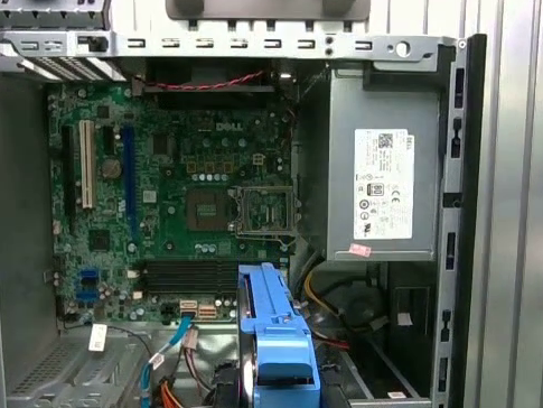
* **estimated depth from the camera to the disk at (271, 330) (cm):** 14.4
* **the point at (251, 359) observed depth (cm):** 14.6
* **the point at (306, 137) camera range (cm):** 41.0
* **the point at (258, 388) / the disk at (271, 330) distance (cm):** 1.9
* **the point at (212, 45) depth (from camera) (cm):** 28.8
